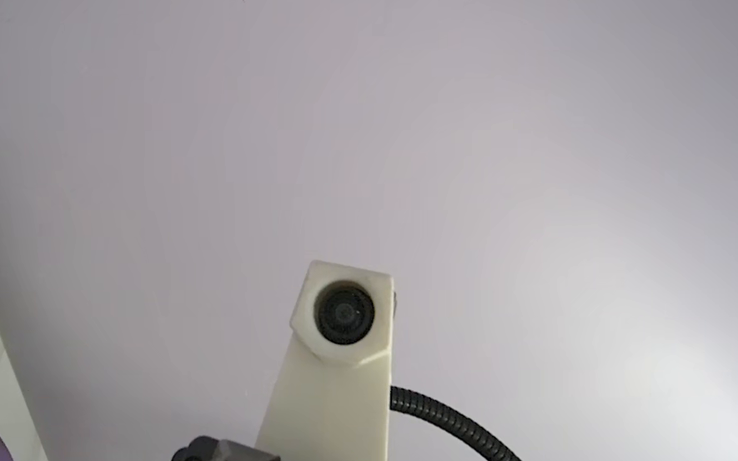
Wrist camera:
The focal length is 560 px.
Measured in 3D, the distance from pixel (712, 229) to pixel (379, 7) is 41 cm.
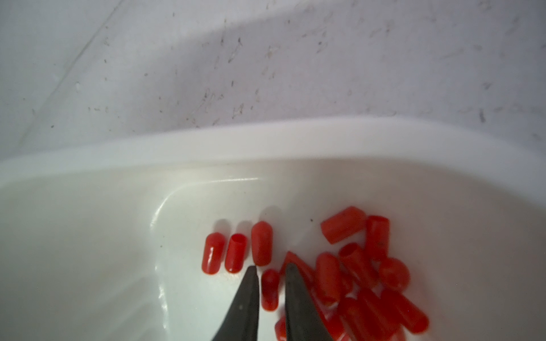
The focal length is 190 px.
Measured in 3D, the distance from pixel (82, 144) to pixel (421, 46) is 19 cm.
